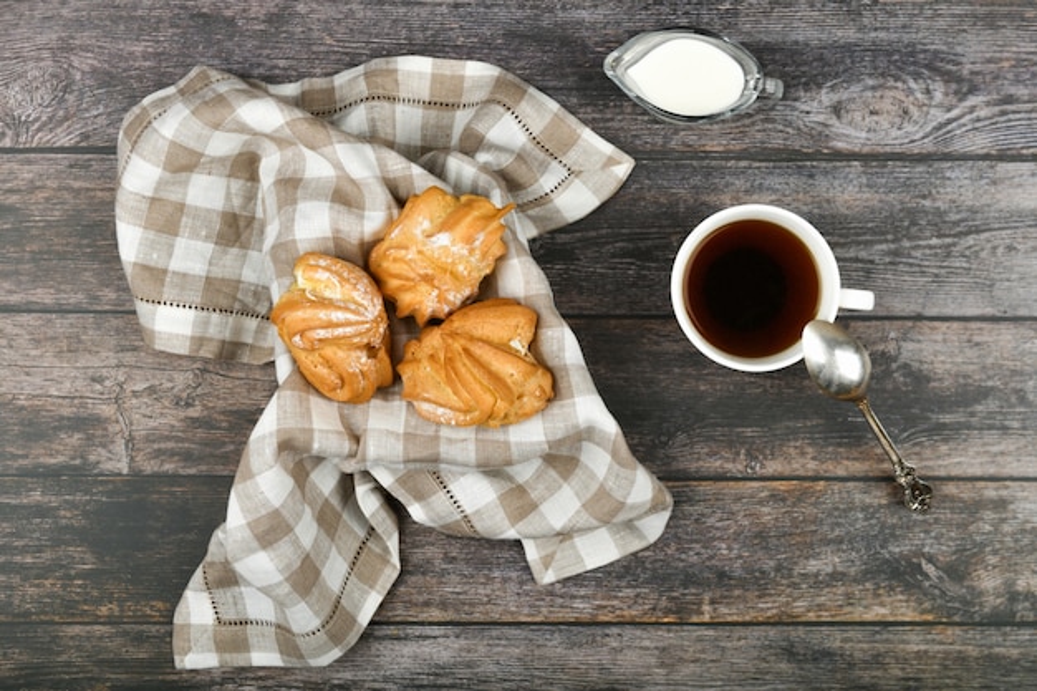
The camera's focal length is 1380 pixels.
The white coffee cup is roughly 8.8 centimetres across.
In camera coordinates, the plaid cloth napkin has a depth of 71.7 centimetres.
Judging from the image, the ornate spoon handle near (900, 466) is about 7.0 centimetres long.
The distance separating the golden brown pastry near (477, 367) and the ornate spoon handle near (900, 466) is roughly 24.0 centimetres.
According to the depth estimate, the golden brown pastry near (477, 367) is 69.6 centimetres from the camera.
